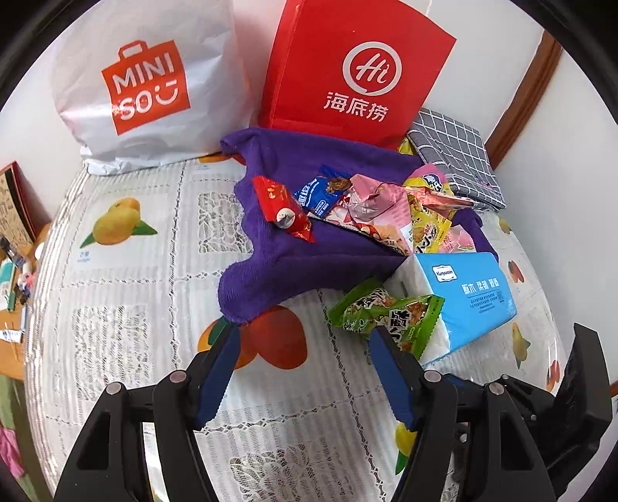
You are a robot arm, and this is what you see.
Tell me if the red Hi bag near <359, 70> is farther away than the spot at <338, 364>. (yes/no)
Yes

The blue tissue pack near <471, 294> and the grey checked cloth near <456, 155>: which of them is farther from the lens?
grey checked cloth

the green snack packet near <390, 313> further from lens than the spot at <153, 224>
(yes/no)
No

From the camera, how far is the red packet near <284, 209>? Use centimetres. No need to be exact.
19

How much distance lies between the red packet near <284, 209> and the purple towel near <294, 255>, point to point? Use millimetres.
40

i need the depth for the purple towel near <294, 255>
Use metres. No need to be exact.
0.18

